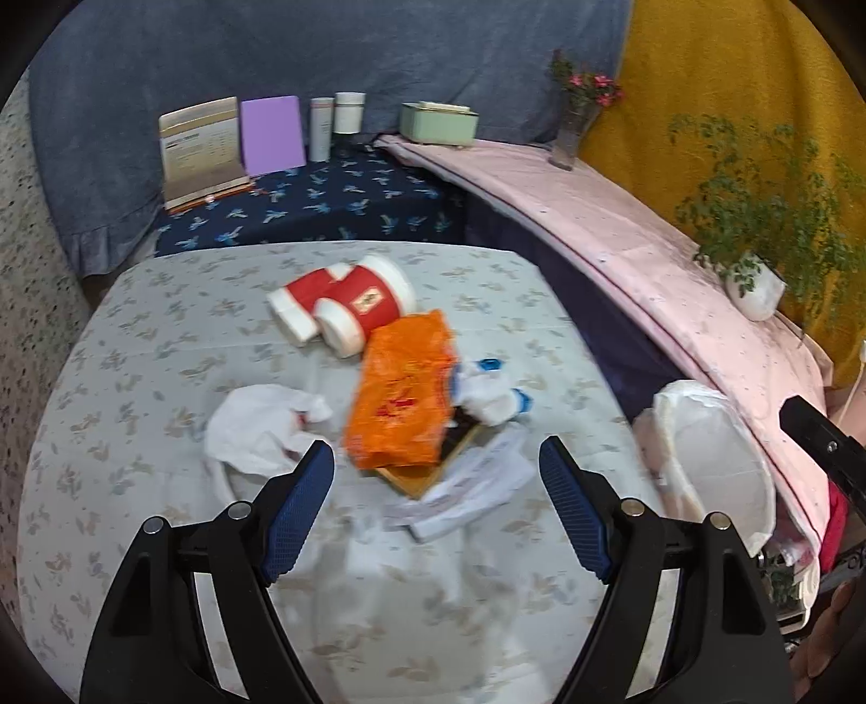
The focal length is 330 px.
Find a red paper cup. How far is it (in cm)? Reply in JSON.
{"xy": [374, 294], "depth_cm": 29.1}
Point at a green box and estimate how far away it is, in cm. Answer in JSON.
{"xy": [425, 125], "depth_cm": 72.6}
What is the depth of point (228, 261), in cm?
38.6
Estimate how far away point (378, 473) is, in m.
0.24
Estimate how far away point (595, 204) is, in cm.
72.2
